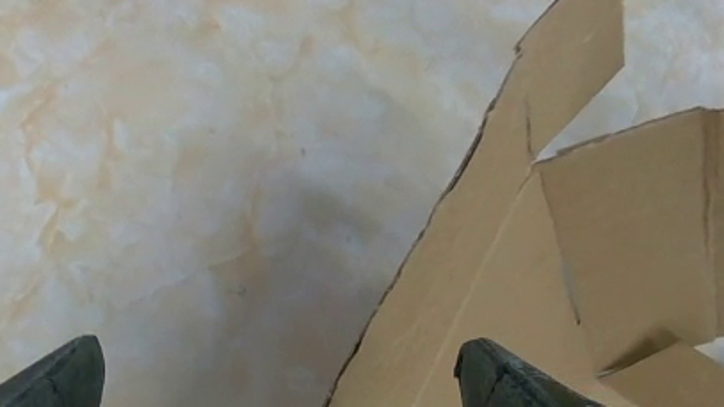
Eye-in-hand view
Test item: indicate whether the brown cardboard box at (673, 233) is located left or right of the gripper.
A. left
B. right
Answer: B.
How far off is the brown cardboard box from whoever took this picture?
A. 291 mm
B. 524 mm
Answer: A.
